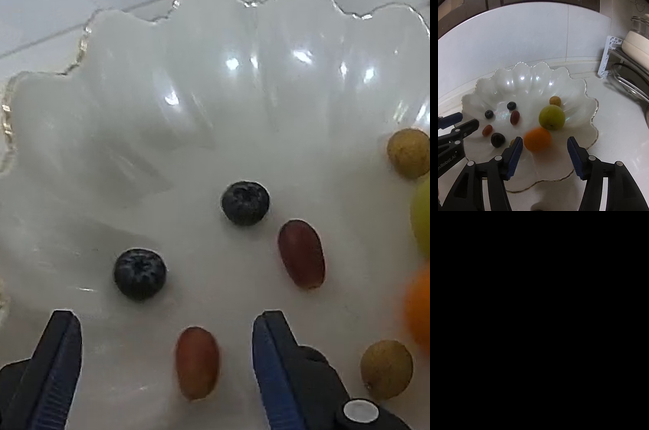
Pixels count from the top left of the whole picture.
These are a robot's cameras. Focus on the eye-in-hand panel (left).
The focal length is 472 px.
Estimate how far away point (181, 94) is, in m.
0.246
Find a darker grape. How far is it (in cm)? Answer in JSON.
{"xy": [300, 254], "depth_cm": 19.7}
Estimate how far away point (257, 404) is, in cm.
16.7
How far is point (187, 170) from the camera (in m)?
0.240
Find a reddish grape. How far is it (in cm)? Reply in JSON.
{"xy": [197, 361], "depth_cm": 16.8}
